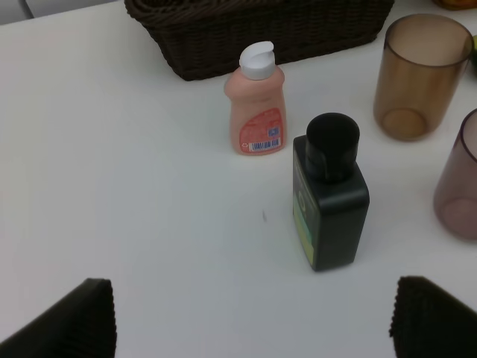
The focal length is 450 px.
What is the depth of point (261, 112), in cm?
40.6
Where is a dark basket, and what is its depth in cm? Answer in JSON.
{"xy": [203, 36], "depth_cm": 46.5}
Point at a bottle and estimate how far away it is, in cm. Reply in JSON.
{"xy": [330, 189], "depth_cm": 28.9}
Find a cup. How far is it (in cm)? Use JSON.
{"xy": [428, 48], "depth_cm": 41.1}
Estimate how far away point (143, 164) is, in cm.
45.7
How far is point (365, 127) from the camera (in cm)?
46.7
